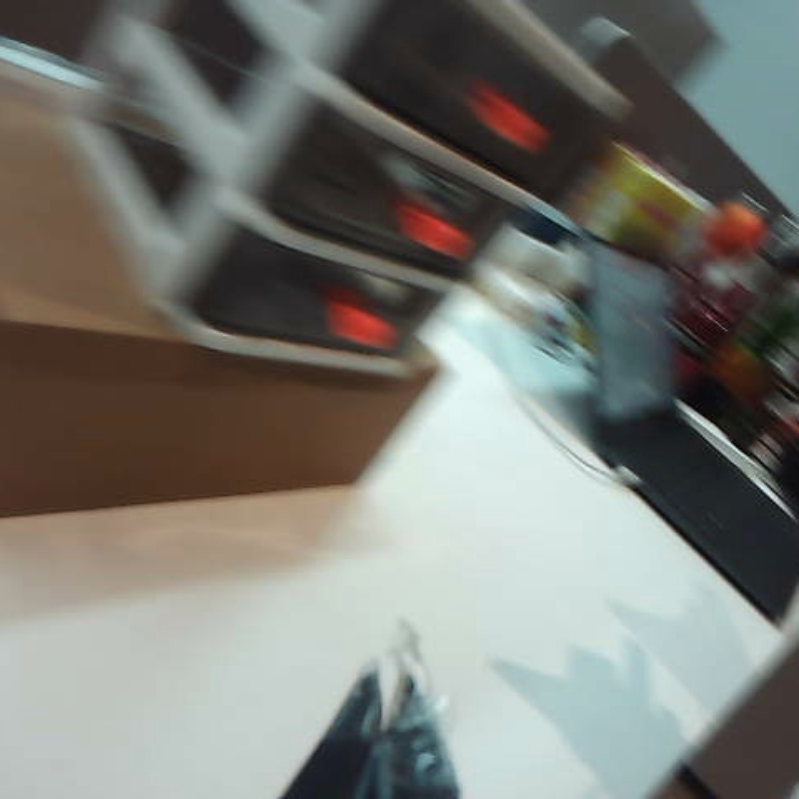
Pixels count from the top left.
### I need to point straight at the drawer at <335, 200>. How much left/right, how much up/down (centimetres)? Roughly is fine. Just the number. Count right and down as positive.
(-4, -1)

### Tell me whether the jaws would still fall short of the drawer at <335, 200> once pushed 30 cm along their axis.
Nope.

